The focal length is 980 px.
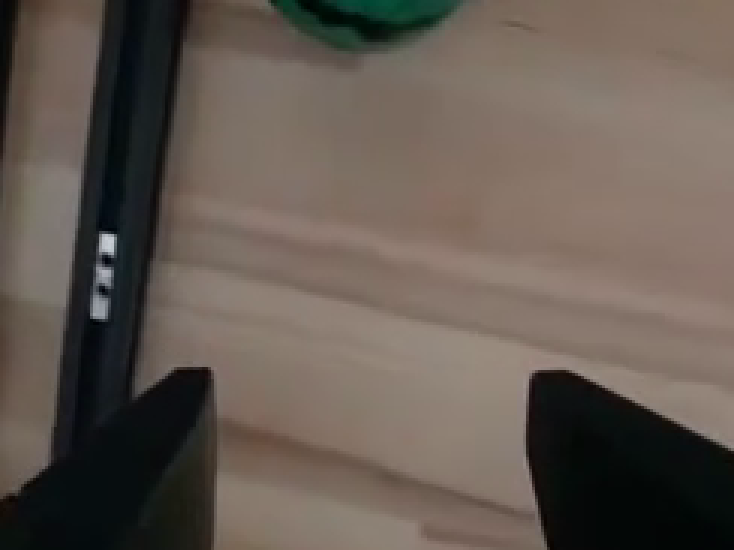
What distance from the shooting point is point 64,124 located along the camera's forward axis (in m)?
0.305

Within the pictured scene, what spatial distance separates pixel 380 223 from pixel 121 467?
228 mm

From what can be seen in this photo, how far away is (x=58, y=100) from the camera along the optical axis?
0.303 meters

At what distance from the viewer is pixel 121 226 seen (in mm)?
292

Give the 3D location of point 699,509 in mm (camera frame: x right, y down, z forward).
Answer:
(24, 17, 74)

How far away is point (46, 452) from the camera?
1.094 ft

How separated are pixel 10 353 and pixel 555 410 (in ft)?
0.874

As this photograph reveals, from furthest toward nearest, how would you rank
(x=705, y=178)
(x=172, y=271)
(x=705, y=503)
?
(x=172, y=271), (x=705, y=178), (x=705, y=503)

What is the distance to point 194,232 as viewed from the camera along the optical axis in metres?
0.310

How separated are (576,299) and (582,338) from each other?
0.013 m

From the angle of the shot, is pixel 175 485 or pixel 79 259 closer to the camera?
pixel 175 485

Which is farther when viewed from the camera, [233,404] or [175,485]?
[233,404]

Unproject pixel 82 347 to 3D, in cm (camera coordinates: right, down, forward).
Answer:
(-9.1, 2.3, 30.4)

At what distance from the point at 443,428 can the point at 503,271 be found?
0.055 m

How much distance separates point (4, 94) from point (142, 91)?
53 millimetres

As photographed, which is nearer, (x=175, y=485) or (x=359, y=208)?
(x=175, y=485)

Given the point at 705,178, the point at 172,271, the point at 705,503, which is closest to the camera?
the point at 705,503

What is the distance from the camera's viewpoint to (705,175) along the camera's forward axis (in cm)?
29.1

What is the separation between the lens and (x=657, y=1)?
11.06 inches

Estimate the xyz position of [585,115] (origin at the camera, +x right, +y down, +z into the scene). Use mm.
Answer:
(63, -47, 290)

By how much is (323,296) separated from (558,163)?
8.3 centimetres

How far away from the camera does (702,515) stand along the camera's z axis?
7.3cm

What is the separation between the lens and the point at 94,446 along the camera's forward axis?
0.083 m
